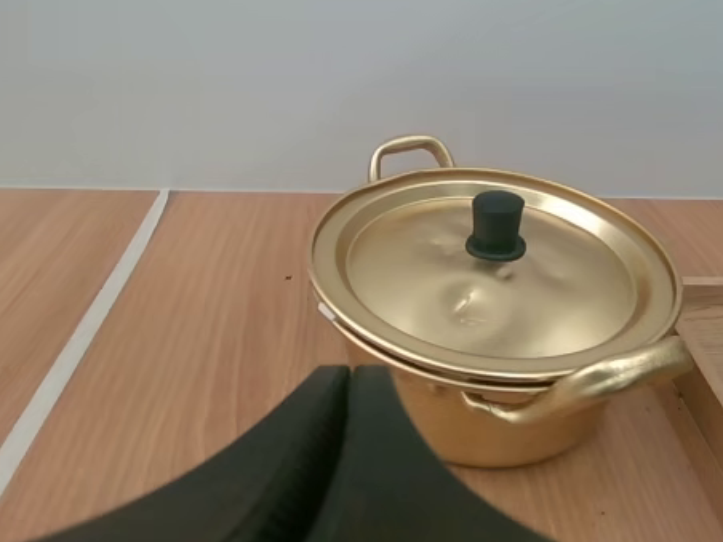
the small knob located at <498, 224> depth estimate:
26.8 centimetres
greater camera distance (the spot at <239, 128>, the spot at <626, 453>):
the spot at <239, 128>
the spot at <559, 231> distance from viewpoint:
31.2 centimetres
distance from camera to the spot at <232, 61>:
43.9 centimetres
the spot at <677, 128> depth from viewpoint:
45.6 centimetres
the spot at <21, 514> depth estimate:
26.5 centimetres
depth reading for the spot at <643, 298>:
26.4 centimetres
